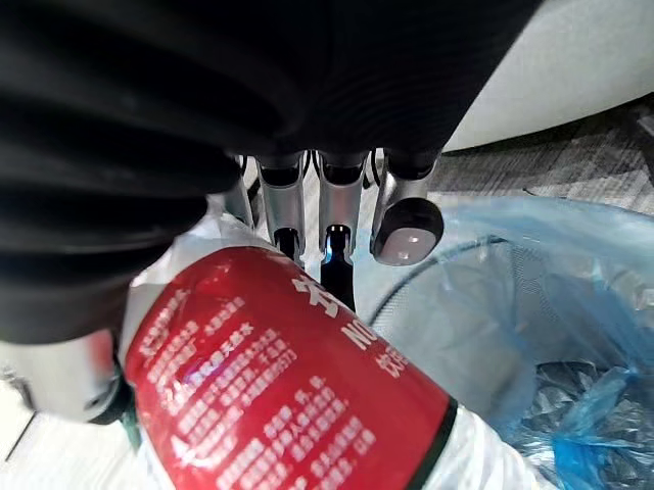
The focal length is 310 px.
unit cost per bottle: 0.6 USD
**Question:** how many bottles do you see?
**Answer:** one

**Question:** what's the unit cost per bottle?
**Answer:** The unit cost is 0.6 USD per bottle.

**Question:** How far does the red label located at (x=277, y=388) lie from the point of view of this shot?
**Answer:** 6.3 centimetres.

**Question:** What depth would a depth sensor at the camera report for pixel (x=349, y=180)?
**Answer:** It's roughly 11.8 centimetres from the lens.

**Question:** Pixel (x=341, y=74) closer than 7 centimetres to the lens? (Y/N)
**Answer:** Y.

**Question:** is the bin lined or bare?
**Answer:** lined with a plastic bag

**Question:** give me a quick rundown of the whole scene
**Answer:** A black and silver robotic hand is holding a clear plastic bottle with a red label printed in white text. Next to it is a mesh bin with a translucent blue bag in it, with some crumpled plastic inside. The floor around it is a greyish wood-look surface.

